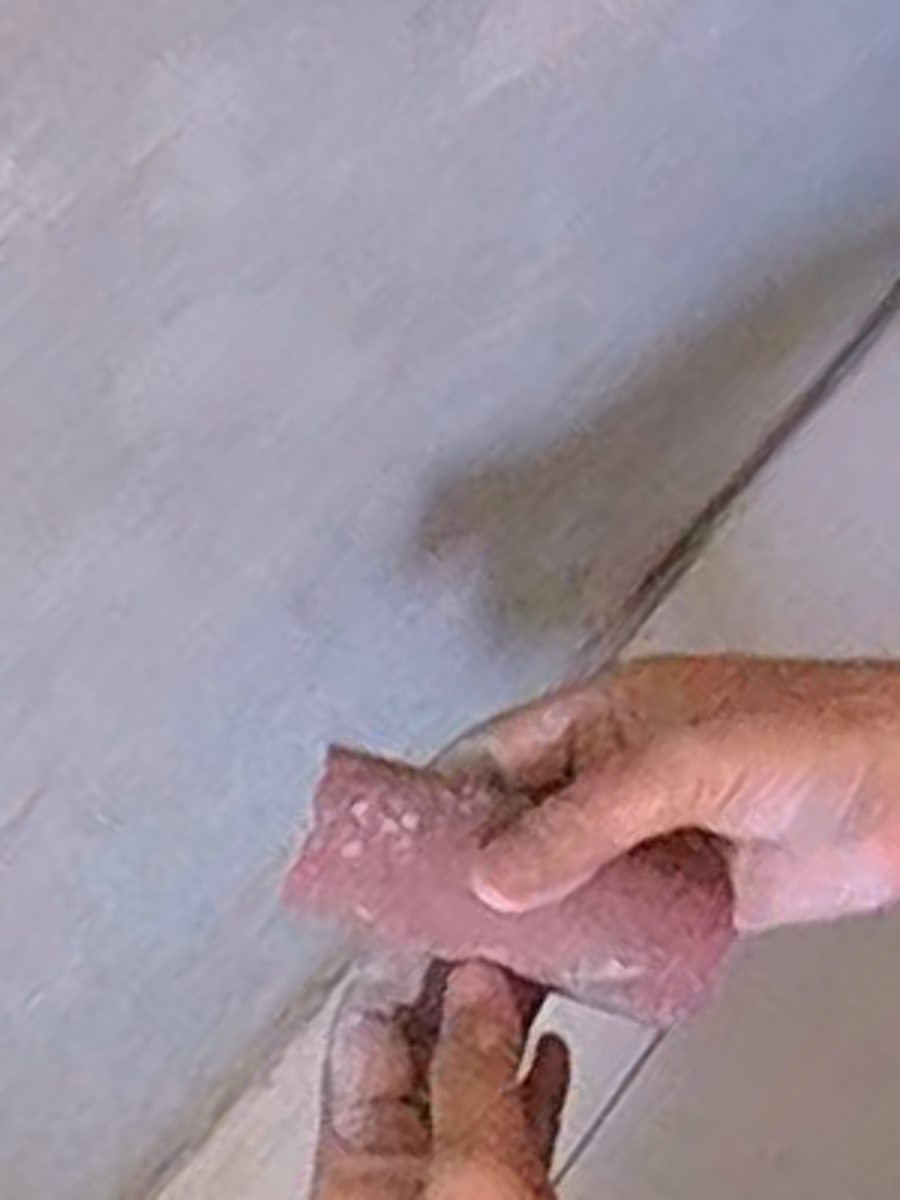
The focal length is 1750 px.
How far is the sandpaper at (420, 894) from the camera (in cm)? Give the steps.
Endpoints: (308, 822), (731, 946)
True size ≈ 10.1 cm
Size in the image = √((731 - 308)² + (946 - 822)²) = 441 px
Distance = focal length · true size / size in the image = 1750 · 10.1 / 441 = 40.1 cm
